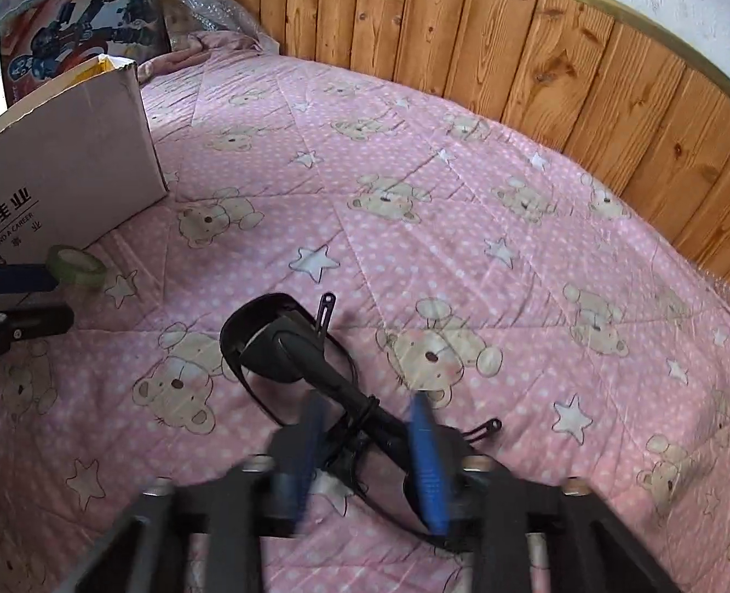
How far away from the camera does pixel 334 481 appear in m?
0.129

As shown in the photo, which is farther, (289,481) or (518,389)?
(518,389)

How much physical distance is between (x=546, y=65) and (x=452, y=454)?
16.53 inches

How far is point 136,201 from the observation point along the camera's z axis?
0.688 ft

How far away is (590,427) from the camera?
0.493 ft

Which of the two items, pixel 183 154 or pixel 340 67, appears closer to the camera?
pixel 183 154

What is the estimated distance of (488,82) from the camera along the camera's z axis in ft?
1.151

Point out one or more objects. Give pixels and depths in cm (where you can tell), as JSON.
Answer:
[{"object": "pink quilt", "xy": [421, 226], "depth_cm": 23.2}, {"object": "colourful toy carton", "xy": [82, 24]}]

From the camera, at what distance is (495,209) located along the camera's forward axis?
0.841 ft

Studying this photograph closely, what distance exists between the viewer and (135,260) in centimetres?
19.2

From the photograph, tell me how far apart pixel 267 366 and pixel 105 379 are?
10.4cm

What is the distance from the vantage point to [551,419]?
15.3cm

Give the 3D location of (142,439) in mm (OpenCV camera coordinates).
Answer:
(-110, 69, 127)

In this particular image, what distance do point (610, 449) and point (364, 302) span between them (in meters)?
0.171

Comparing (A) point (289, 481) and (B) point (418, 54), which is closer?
(A) point (289, 481)

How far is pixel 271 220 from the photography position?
223 mm

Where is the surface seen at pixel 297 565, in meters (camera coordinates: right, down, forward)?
(-0.028, 0.110, 0.104)

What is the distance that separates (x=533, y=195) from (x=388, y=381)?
0.236m
